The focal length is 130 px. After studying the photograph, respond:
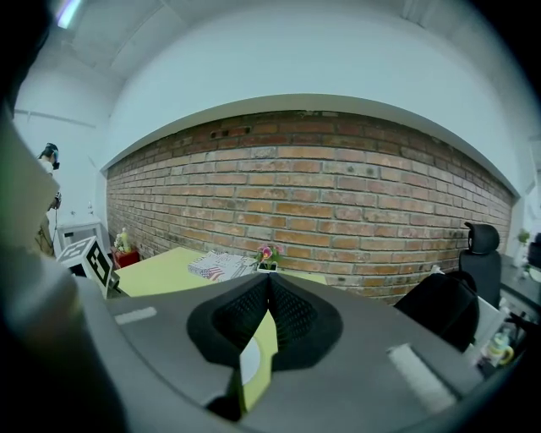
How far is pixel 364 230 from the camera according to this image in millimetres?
447

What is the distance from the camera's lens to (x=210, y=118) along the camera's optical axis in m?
0.491

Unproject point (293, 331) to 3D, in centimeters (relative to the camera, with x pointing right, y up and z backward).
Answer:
(1.6, -8.0, -6.7)

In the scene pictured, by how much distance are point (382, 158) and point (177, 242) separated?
1.144m

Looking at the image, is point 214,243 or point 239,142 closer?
point 239,142

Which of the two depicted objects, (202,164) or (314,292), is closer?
(314,292)

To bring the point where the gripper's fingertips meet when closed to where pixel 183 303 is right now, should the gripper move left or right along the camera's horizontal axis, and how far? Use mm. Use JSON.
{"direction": "left", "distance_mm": 38}

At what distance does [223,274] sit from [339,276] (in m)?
0.473

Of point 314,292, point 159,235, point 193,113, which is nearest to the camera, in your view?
point 314,292

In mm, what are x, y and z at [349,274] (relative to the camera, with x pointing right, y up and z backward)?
(340, -264, -471)

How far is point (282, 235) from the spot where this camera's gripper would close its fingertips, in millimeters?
423

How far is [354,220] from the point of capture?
1.491 ft

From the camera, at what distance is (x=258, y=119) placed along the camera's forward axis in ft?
1.656

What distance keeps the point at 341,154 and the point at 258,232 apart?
47.2 centimetres

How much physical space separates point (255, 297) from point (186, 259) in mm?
624

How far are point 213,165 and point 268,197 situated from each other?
32.3cm

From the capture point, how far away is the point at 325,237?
485 millimetres

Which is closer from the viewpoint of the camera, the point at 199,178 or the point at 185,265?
the point at 185,265

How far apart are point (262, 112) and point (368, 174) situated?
0.531m

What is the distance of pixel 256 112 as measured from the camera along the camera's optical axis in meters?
0.464

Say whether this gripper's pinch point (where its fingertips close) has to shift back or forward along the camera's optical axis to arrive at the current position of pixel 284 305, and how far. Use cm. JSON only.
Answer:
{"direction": "back", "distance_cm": 2.5}

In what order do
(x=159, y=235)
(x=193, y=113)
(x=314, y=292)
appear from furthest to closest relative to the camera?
1. (x=159, y=235)
2. (x=193, y=113)
3. (x=314, y=292)

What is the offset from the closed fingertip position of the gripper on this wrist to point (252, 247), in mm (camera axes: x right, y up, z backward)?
(-75, -99, -453)

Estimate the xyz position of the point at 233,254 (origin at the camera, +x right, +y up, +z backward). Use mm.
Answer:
(-175, -196, -576)

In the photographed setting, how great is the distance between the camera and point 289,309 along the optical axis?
2.95 inches

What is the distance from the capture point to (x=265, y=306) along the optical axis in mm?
98

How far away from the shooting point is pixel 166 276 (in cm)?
37.7
